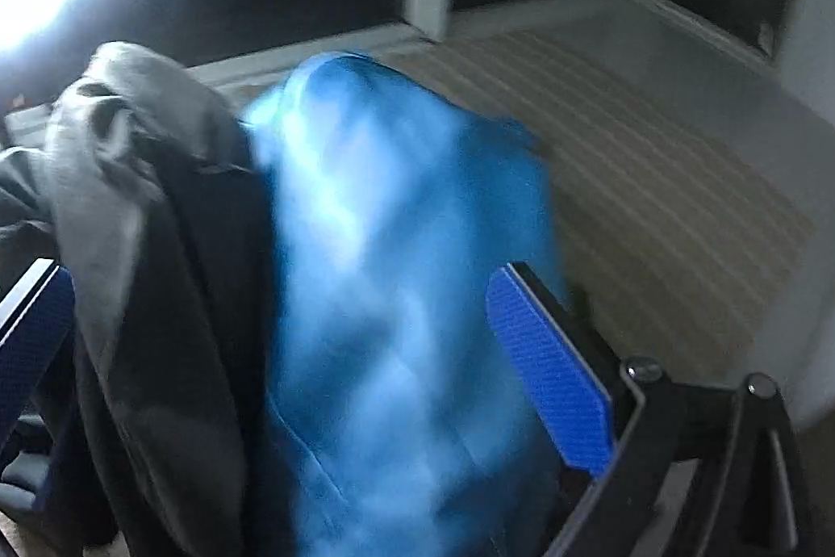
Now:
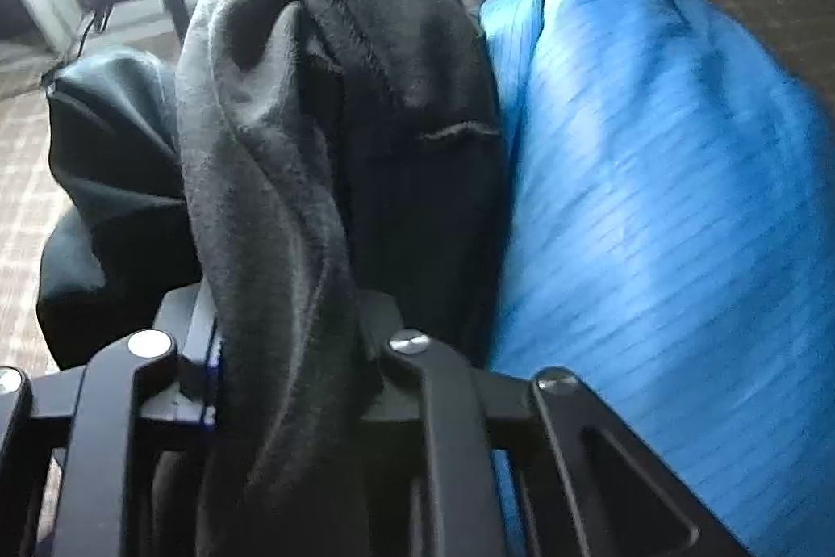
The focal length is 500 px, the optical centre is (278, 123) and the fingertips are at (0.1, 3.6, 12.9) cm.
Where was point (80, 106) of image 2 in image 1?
out of view
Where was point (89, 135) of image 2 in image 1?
out of view
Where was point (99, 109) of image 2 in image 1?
[3, 184]
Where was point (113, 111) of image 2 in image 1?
[12, 185]
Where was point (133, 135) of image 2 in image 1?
[25, 197]
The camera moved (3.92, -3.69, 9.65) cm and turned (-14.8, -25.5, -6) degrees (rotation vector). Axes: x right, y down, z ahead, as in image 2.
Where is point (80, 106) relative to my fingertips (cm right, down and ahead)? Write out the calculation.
Same point in image 1: out of view, so can't triangulate
Depth ≈ 13.9 cm
Right of the camera ≈ -5.8 cm
Down from the camera ≈ -0.5 cm
Offset = (right, down, depth) - fingertips = (-5.8, -0.5, 13.9) - (0.1, 3.6, 12.9) = (-5.9, -4.1, 1.0) cm
Would closing now pinch that exact spot? no
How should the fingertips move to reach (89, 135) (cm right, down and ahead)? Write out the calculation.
Same point in image 1: out of view, so can't triangulate
Depth ≈ 13.9 cm
Right of the camera ≈ -5.5 cm
Down from the camera ≈ 0.3 cm
Offset = (right, down, depth) - fingertips = (-5.5, 0.3, 13.9) - (0.1, 3.6, 12.9) = (-5.6, -3.3, 1.0) cm
Would closing now pinch that exact spot? no
